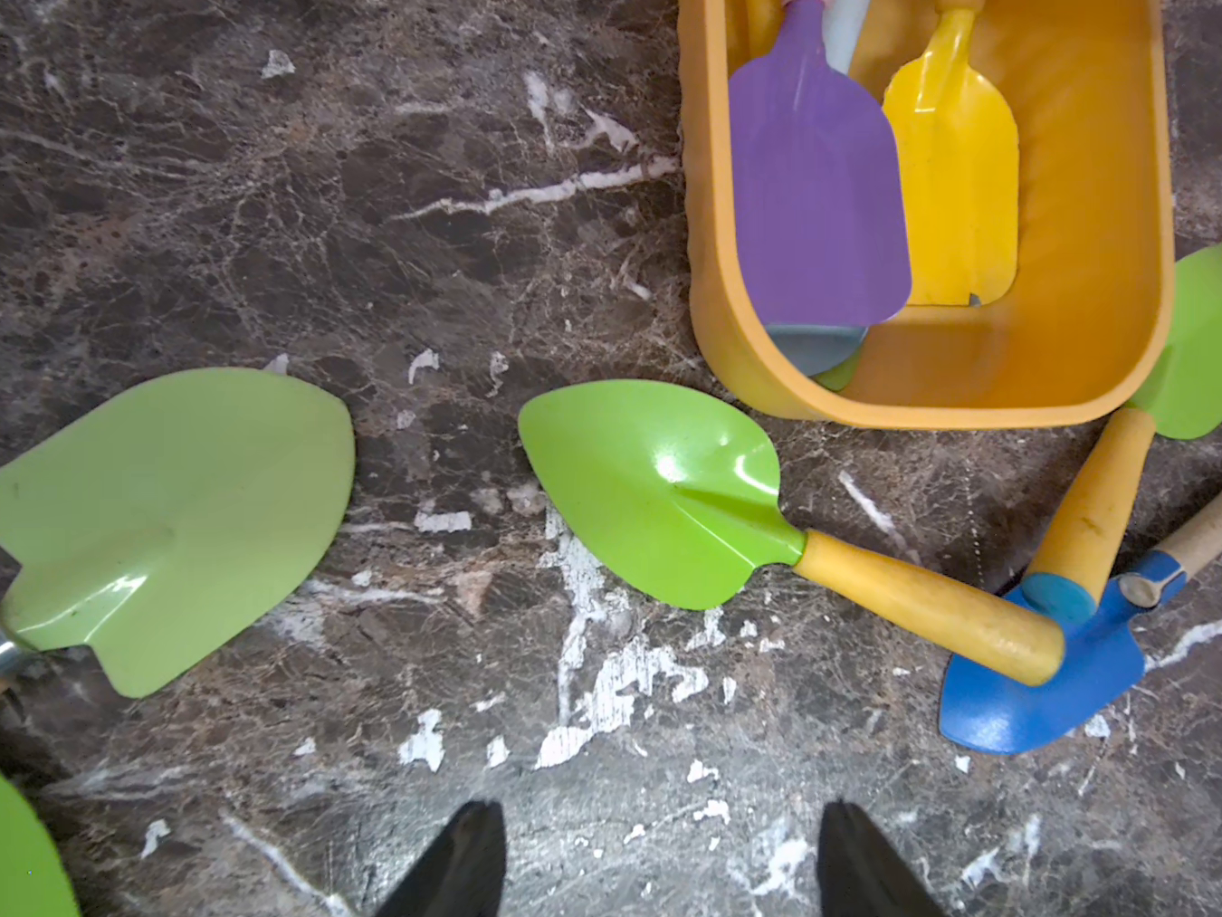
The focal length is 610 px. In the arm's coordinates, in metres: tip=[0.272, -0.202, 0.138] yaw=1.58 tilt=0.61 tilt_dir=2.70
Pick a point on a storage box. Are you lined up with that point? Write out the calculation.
Storage box: pixel (1045, 358)
Where the gripper would land if it went straight down: (555, 667)
Offset right in the picture ≈ 0.173 m
Offset up in the picture ≈ 0.104 m
Picture right, in the arm's axes = (cos(yaw), sin(yaw)) = (cos(1.58), sin(1.58)) = (-0.009, 1.000)
Picture up, in the arm's axes = (-sin(yaw), cos(yaw)) = (-1.000, -0.009)
Move = offset right × picture right + offset up × picture up = 0.173 × (-0.009, 1.000) + 0.104 × (-1.000, -0.009) = (-0.106, 0.172) m
New position = tip + move = (0.272, -0.202) + (-0.106, 0.172) = (0.166, -0.030) m
Length of the move = √((-0.106)² + 0.172²) = 0.202 m
Lined up (within 0.02 m)? 0.202 ≥ 0.02, so no
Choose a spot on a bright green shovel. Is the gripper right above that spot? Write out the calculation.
Bright green shovel: pixel (169, 517)
Where the gripper would land if it went straight down: (555, 667)
Offset right in the picture ≈ -0.118 m
Offset up in the picture ≈ 0.049 m
Picture right, in the arm's axes = (cos(yaw), sin(yaw)) = (cos(1.58), sin(1.58)) = (-0.009, 1.000)
Picture up, in the arm's axes = (-sin(yaw), cos(yaw)) = (-1.000, -0.009)
Move = offset right × picture right + offset up × picture up = -0.118 × (-0.009, 1.000) + 0.049 × (-1.000, -0.009) = (-0.048, -0.118) m
New position = tip + move = (0.272, -0.202) + (-0.048, -0.118) = (0.224, -0.320) m
Length of the move = √((-0.048)² + (-0.118)²) = 0.127 m
Lined up (within 0.02 m)? 0.127 ≥ 0.02, so no
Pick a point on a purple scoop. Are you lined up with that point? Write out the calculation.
Purple scoop: pixel (821, 230)
Where the gripper would land if it went straight down: (555, 667)
Offset right in the picture ≈ 0.077 m
Offset up in the picture ≈ 0.136 m
Picture right, in the arm's axes = (cos(yaw), sin(yaw)) = (cos(1.58), sin(1.58)) = (-0.009, 1.000)
Picture up, in the arm's axes = (-sin(yaw), cos(yaw)) = (-1.000, -0.009)
Move = offset right × picture right + offset up × picture up = 0.077 × (-0.009, 1.000) + 0.136 × (-1.000, -0.009) = (-0.137, 0.076) m
New position = tip + move = (0.272, -0.202) + (-0.137, 0.076) = (0.135, -0.126) m
Length of the move = √((-0.137)² + 0.076²) = 0.157 m
Lined up (within 0.02 m)? 0.157 ≥ 0.02, so no
